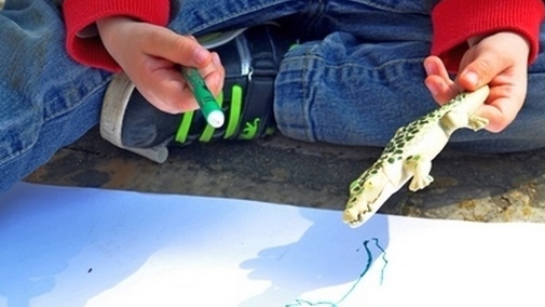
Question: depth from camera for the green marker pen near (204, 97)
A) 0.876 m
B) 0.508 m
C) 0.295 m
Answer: A

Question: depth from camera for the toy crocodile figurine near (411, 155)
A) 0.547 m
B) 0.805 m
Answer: B

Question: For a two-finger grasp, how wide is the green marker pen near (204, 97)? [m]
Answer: 0.010 m

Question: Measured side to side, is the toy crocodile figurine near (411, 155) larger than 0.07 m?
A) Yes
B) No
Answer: B

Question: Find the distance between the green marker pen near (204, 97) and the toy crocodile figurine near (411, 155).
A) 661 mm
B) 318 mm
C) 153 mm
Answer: C

